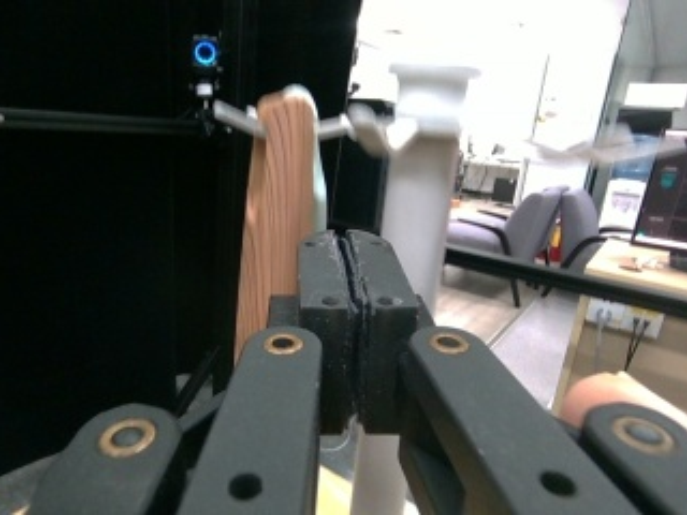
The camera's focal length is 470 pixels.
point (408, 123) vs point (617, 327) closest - Point (408, 123)
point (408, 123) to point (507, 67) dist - 5.29 meters
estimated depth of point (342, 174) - 1.43 meters
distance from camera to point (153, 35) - 1.13 meters
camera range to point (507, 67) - 4.79 meters
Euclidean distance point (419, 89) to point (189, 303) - 1.45 meters
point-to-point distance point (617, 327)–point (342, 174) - 0.88 meters
